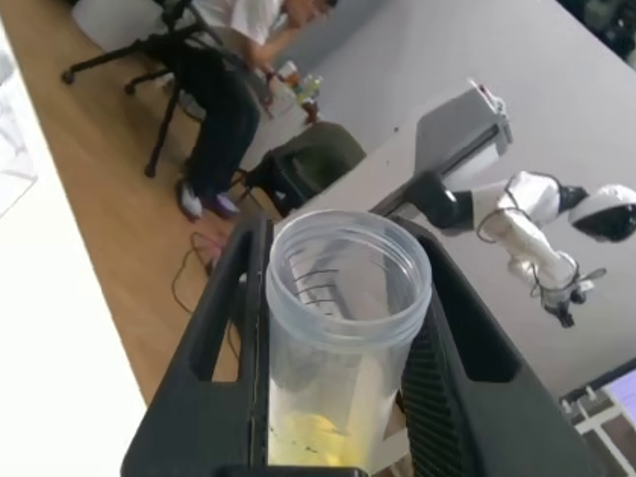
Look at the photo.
depth margin point (88, 5) over point (598, 395)	1.08 meters
camera depth of point (388, 202)	1.90 meters
point (514, 35) distance from lens	3.11 meters
point (155, 99) / point (514, 35) distance	2.24 meters
real distance point (598, 395) to point (88, 5)	3.03 meters
depth at point (155, 99)	2.99 meters
point (173, 238) depth from viewpoint	2.06 meters
